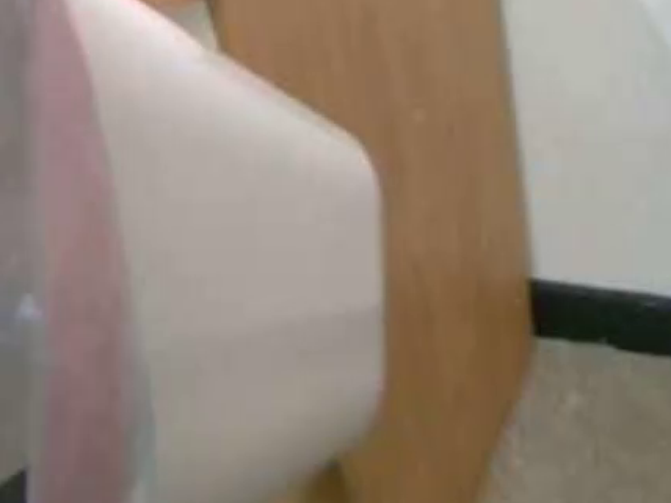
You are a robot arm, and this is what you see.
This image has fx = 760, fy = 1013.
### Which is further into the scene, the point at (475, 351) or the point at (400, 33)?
The point at (475, 351)

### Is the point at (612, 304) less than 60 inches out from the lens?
Yep

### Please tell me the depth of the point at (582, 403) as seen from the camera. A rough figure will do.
29 inches

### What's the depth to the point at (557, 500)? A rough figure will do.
27 inches

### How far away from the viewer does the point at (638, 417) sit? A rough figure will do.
28 inches

